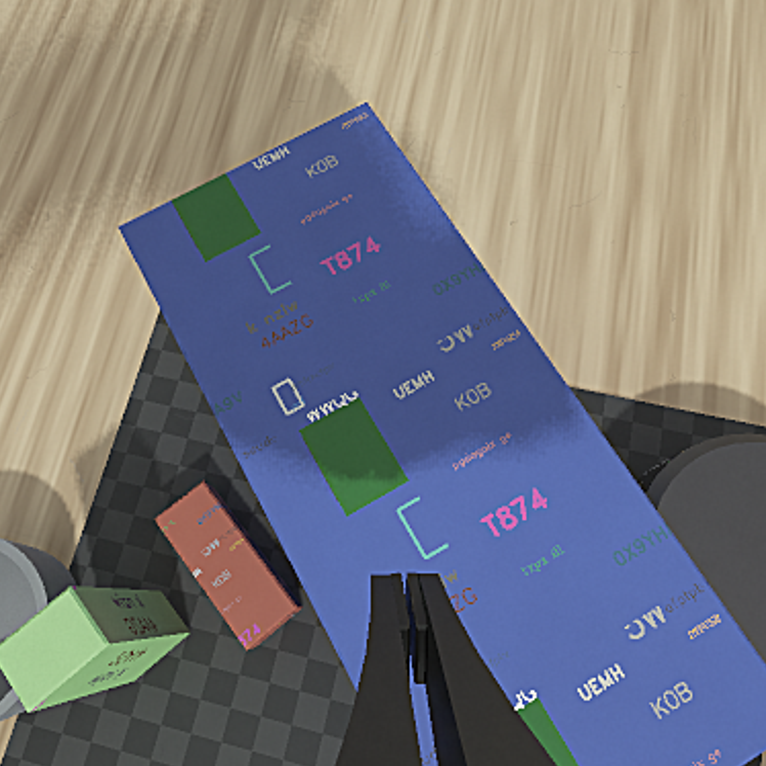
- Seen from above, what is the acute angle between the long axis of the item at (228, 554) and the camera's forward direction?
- 38 deg.
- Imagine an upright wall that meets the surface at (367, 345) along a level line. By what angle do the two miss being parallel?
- 90 deg.
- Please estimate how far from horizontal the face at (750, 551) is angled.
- 0 deg.
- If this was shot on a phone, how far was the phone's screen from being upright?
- 72 deg.
